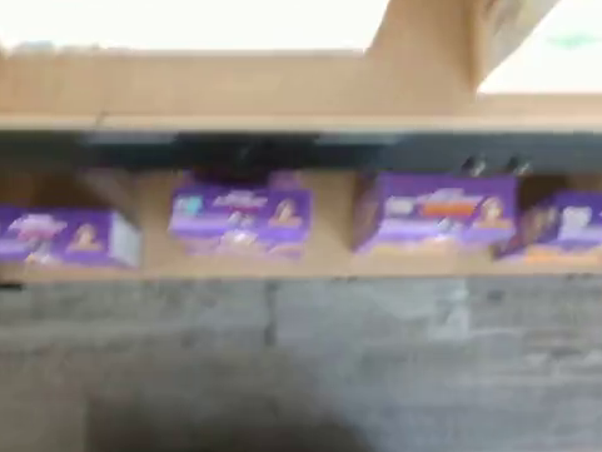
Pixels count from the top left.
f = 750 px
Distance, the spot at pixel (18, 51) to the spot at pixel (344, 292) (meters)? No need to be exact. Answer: 0.77 m
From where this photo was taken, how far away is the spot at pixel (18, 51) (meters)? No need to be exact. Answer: 0.29 m
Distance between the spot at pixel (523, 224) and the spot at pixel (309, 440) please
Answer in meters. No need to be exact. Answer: 0.39 m
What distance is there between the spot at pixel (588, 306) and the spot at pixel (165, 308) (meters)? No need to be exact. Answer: 0.57 m
